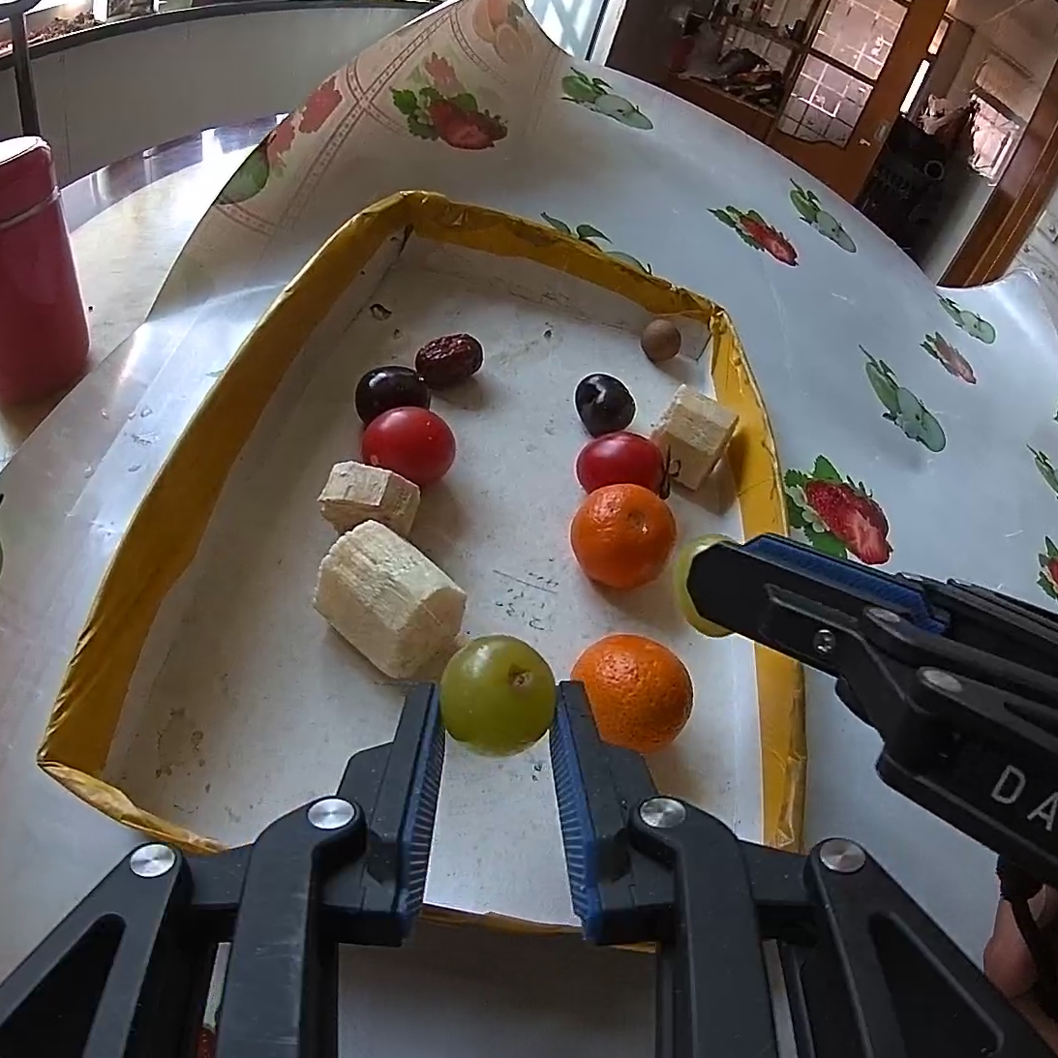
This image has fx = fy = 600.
[request] Is the round green grape-like fruit at 497,709 slimmer than 0.0089 meters?
A. No B. Yes
[reply] A
[request] Relative to the largest pale cut chunk at 390,602, how far left/right, up/down and forward/back is the round green grape-like fruit at 497,709, using the camera's directions?
A. left 0.027 meters, down 0.015 meters and back 0.046 meters B. right 0.027 meters, down 0.015 meters and back 0.046 meters
[reply] B
